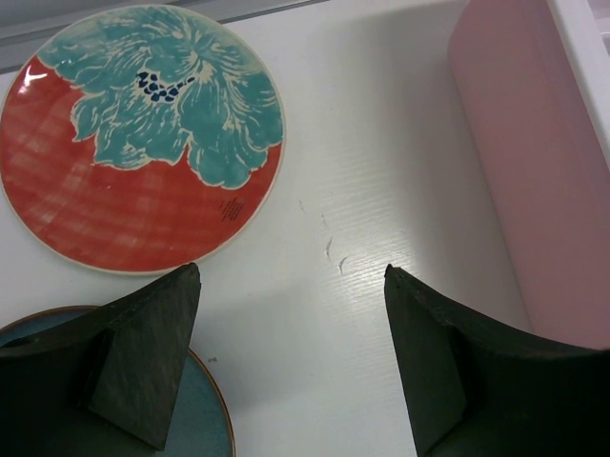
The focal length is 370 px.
[request] Say the depth of the point at (x=350, y=333).
[1] 13.4 cm
[2] 29.1 cm
[reply] 2
[request] Looking at this photo, is the point at (x=493, y=46) or the point at (x=439, y=337) farther from where the picture was taken?
[1] the point at (x=493, y=46)
[2] the point at (x=439, y=337)
[reply] 1
[request] Camera-to-point at (x=440, y=273) range?
[1] 21.1 cm
[2] 14.8 cm
[3] 30.0 cm
[reply] 3
[request] Check: the point at (x=437, y=326) nearer than 20 cm to camera?
[1] Yes
[2] No
[reply] 1
